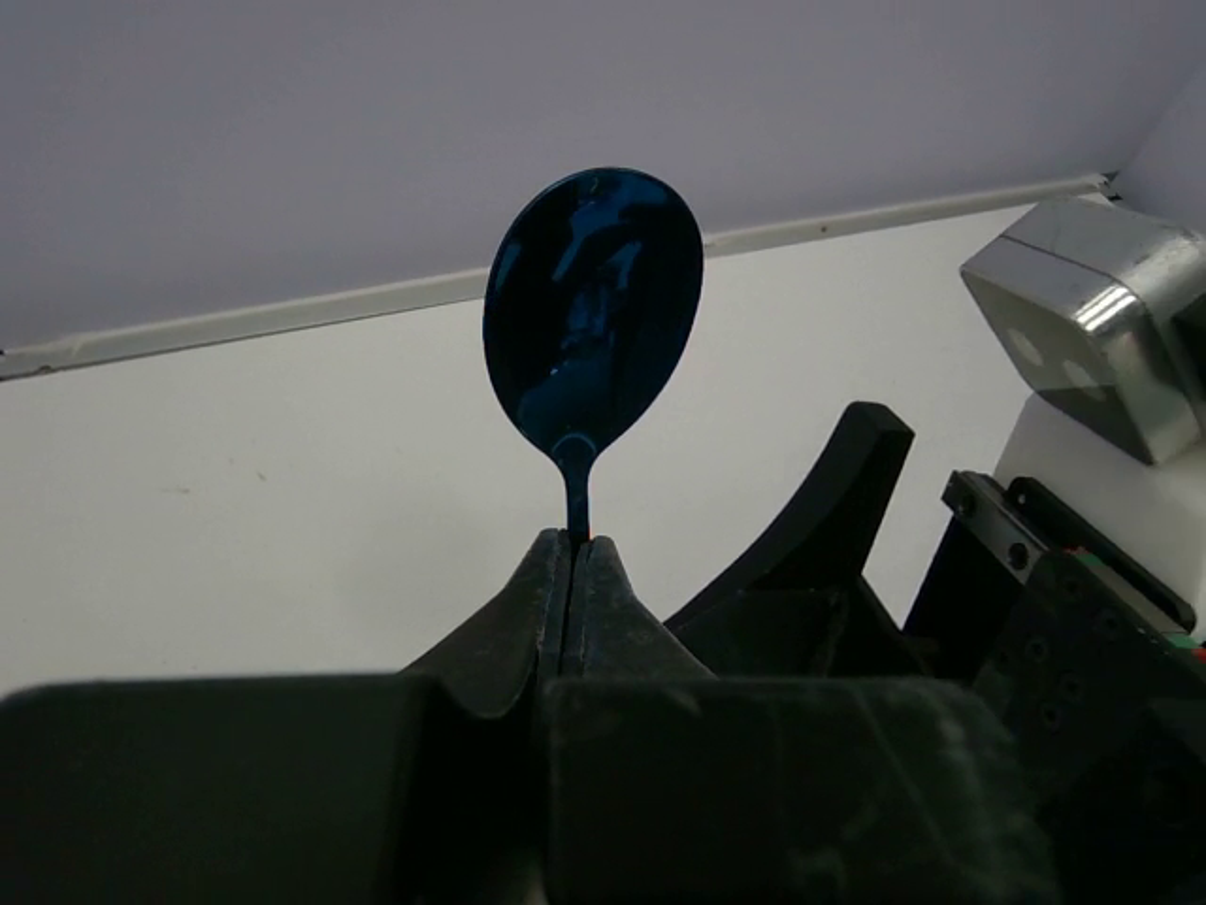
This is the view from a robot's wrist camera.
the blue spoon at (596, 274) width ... 3.7 centimeters
